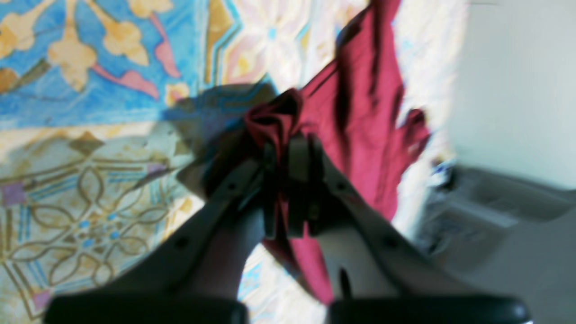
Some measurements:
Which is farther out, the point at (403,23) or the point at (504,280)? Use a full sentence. Between the point at (403,23) and the point at (504,280), the more distant from the lens is the point at (504,280).
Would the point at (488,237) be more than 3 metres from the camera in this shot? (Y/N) N
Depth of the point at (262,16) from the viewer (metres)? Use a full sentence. The distance between the lens and the point at (262,16) is 0.132 metres.
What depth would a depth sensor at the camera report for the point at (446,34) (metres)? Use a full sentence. Along the camera's viewing axis, the point at (446,34) is 0.506 metres out.
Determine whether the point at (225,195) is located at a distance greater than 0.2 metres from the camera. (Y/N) N
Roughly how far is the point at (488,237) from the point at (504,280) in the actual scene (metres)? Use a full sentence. The Euclidean distance from the point at (488,237) to the point at (504,280) measures 0.305 metres.
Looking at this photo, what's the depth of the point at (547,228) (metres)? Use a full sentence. Measured from the camera, the point at (547,228) is 1.646 metres away.
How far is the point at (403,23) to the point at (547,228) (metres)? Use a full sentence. The point at (547,228) lies at a distance from the point at (403,23) of about 2.195 metres.
